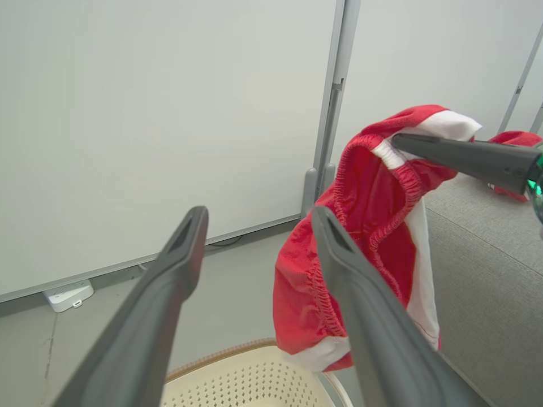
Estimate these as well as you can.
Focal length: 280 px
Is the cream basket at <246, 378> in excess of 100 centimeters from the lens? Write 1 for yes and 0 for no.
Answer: 0
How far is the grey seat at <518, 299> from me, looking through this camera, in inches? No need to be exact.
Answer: About 14 inches.
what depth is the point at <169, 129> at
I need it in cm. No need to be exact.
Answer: Maybe 59 centimeters.
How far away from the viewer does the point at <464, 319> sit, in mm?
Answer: It's roughly 428 millimeters from the lens.
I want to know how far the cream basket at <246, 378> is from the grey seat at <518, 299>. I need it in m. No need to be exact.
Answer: My estimate is 0.42 meters.
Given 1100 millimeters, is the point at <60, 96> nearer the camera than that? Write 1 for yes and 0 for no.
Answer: 1
